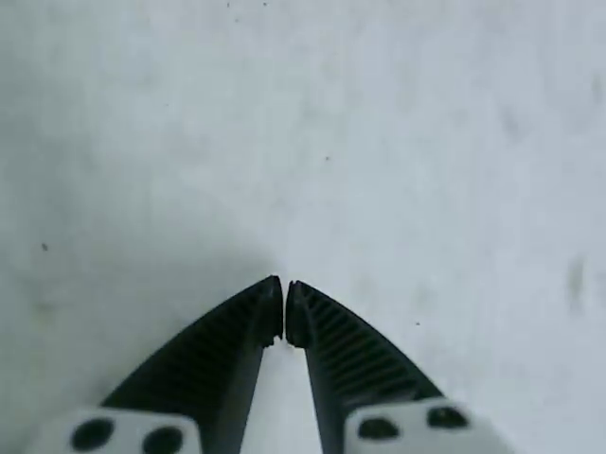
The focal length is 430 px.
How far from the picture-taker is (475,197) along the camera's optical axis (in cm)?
15.4

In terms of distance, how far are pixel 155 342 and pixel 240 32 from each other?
106 mm

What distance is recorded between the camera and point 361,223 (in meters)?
0.15

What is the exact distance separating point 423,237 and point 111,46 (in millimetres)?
121

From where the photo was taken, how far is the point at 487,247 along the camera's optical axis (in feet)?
0.50

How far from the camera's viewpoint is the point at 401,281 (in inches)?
5.77

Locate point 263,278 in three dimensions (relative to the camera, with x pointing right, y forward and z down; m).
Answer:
(-0.017, 0.140, 0.017)

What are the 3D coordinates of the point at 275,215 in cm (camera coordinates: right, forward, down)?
(-1.3, 14.2, -0.4)

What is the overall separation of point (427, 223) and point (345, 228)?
3.0 centimetres

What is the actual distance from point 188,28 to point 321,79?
0.05 m

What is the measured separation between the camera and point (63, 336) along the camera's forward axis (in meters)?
0.13

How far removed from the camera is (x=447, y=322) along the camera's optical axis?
0.15 meters

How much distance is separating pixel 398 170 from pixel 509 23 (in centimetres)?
7.3

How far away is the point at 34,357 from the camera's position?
128 mm

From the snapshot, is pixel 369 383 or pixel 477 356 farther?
pixel 477 356

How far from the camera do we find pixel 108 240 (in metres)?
0.13

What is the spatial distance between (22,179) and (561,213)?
18.4 cm

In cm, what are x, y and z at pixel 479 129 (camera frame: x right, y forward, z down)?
(6.0, 15.6, -3.6)

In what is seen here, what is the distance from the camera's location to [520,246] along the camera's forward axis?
156 mm

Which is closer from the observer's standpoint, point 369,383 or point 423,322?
point 369,383
